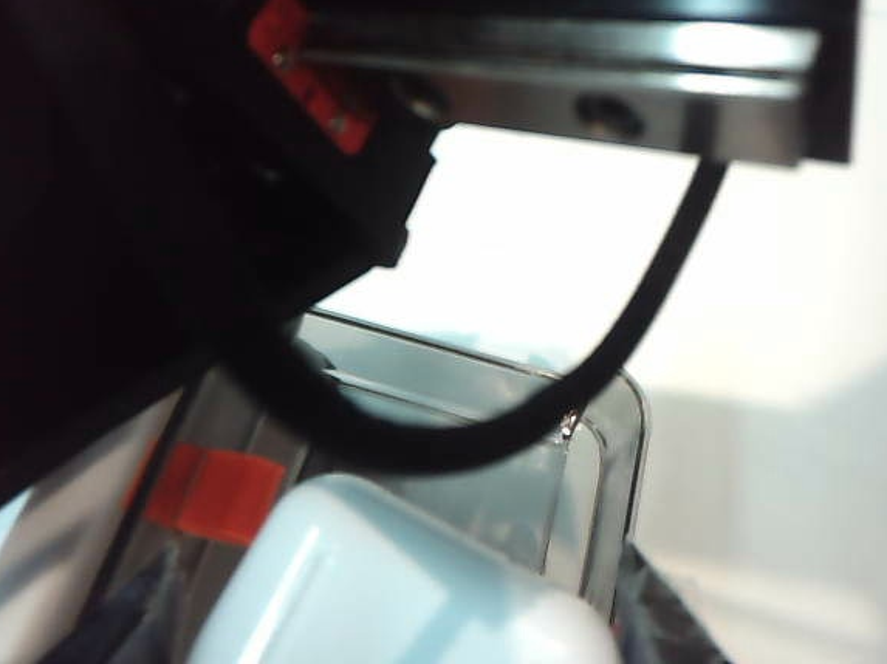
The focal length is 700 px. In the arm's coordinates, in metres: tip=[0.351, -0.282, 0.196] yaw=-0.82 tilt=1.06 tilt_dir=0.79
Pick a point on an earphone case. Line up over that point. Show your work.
Earphone case: at (401, 595)
Where the gripper would land: (409, 589)
Offset right in the picture ≈ -0.002 m
Offset up in the picture ≈ -0.001 m
Picture right, in the arm's axes = (cos(yaw), sin(yaw)) = (cos(-0.82), sin(-0.82)) = (0.682, -0.731)
Picture up, in the arm's axes = (-sin(yaw), cos(yaw)) = (0.731, 0.682)
Move = offset right × picture right + offset up × picture up = -0.002 × (0.682, -0.731) + (-0.001) × (0.731, 0.682) = (-0.002, 0.001) m
Goal = tip + move = (0.351, -0.282) + (-0.002, 0.001) = (0.349, -0.281) m
Distance to move = √((-0.002)² + 0.001²) = 0.002 m
Lined up before the move (within 0.02 m)? 0.002 < 0.02, so yes
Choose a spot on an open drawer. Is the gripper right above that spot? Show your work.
Open drawer: at (585, 449)
Where the gripper would land: (409, 589)
Offset right in the picture ≈ 0.044 m
Offset up in the picture ≈ 0.074 m
Picture right, in the arm's axes = (cos(yaw), sin(yaw)) = (cos(-0.82), sin(-0.82)) = (0.682, -0.731)
Picture up, in the arm's axes = (-sin(yaw), cos(yaw)) = (0.731, 0.682)
Move = offset right × picture right + offset up × picture up = 0.044 × (0.682, -0.731) + 0.074 × (0.731, 0.682) = (0.084, 0.018) m
Goal = tip + move = (0.351, -0.282) + (0.084, 0.018) = (0.435, -0.264) m
Distance to move = √(0.084² + 0.018²) = 0.086 m
Lined up (within 0.02 m)? 0.086 ≥ 0.02, so no
